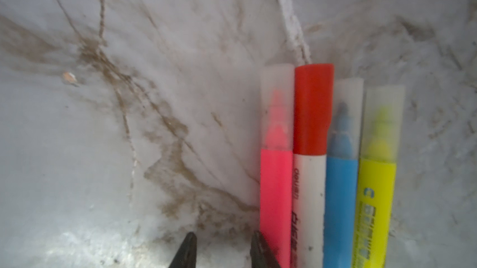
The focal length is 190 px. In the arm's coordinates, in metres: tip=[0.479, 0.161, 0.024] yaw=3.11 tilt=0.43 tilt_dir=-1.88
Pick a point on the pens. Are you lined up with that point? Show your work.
Pens: pixel (340, 200)
Where the gripper would land: (224, 237)
Gap right in the picture ≈ 0.056 m
Gap up in the picture ≈ 0.021 m
Picture right, in the arm's axes = (cos(yaw), sin(yaw)) = (cos(3.11), sin(3.11)) = (-1.000, 0.032)
Picture up, in the arm's axes = (-sin(yaw), cos(yaw)) = (-0.032, -1.000)
Move = gap right × picture right + gap up × picture up = 0.056 × (-1.000, 0.032) + 0.021 × (-0.032, -1.000) = (-0.057, -0.019) m
New position = tip + move = (0.479, 0.161) + (-0.057, -0.019) = (0.422, 0.142) m
Distance to move = √((-0.057)² + (-0.019)²) = 0.060 m
Lined up (within 0.02 m)? 0.060 ≥ 0.02, so no
